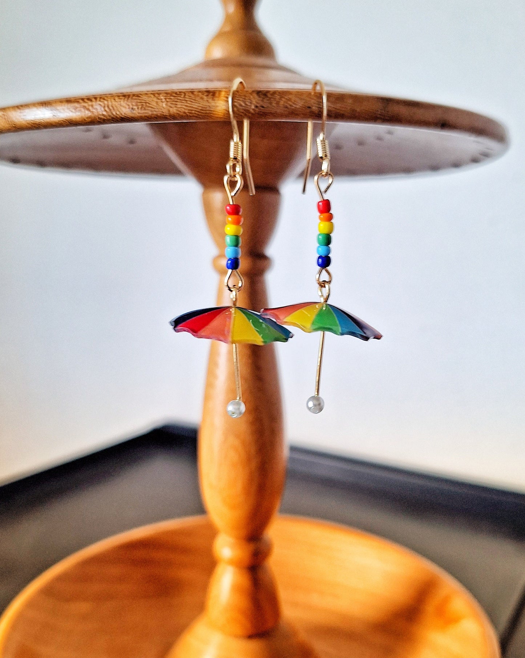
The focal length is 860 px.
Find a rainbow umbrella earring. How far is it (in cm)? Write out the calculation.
Pixel: (233, 314)
Edges: (233, 417), (238, 77)
Span in the image = √((238 − 233)² + (417 − 77)²) = 340 px
Real span ≈ 6.6 cm
Depth = focal length × real span / span in the image = 860 × 6.6 / 340 = 16.7 cm
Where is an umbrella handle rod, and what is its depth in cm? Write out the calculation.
Pixel: (319, 362)
Edges: (316, 395), (323, 331)
Span in the image = √((323 − 316)² + (395 − 331)²) = 64 px
Real span ≈ 1.3 cm
Depth = focal length × real span / span in the image = 860 × 1.3 / 64 = 17.5 cm
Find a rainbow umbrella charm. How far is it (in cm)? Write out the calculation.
Pixel: (231, 334)
Edges: (190, 311), (267, 344)
Span in the image = √((267 − 190)² + (344 − 311)²) = 84 px
Real span ≈ 1.6 cm
Depth = focal length × real span / span in the image = 860 × 1.6 / 84 = 16.4 cm
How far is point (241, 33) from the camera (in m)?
0.201
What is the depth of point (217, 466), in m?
0.206
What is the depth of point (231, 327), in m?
0.159
